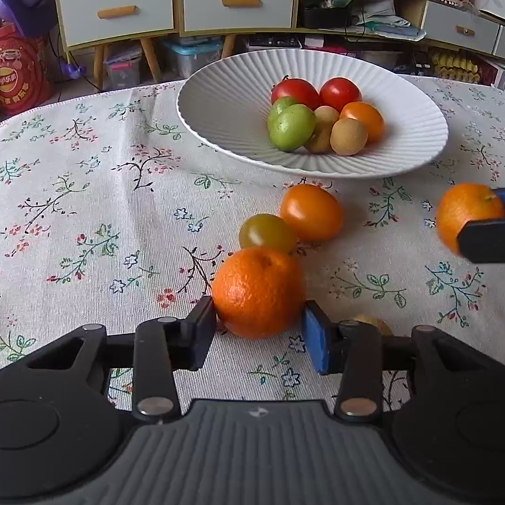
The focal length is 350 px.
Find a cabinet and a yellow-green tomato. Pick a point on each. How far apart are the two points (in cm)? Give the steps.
Cabinet: at (176, 3), depth ≈ 88.8 cm
Yellow-green tomato: at (267, 233), depth ≈ 17.8 cm
Gap in the image plane ≈ 74.5 cm
Depth gap = 88.8 − 17.8 = 71.0 cm
Total distance = √(gap in the image plane² + depth gap²) = √(74.5² + 71.0²) = 102.9 cm
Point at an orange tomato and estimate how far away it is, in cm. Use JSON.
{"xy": [311, 212], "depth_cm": 18.9}
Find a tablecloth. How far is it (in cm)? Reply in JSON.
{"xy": [83, 197], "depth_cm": 22.3}
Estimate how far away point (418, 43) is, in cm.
115.0
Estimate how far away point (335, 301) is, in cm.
17.5
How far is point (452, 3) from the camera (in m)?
1.004
